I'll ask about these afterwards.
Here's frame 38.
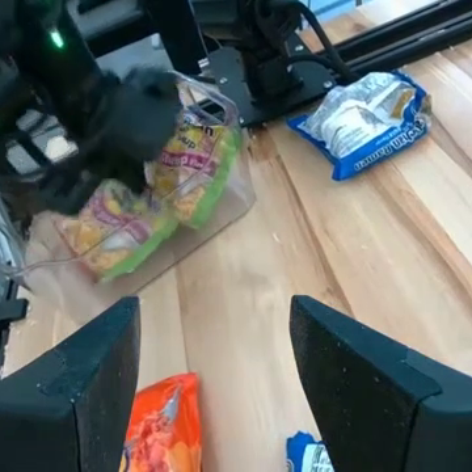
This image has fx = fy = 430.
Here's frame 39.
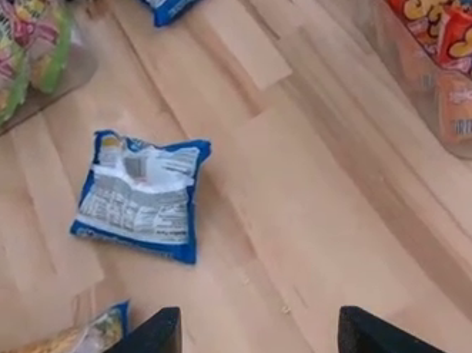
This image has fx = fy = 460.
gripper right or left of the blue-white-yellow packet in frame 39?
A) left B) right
B
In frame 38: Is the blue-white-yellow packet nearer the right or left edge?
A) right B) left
A
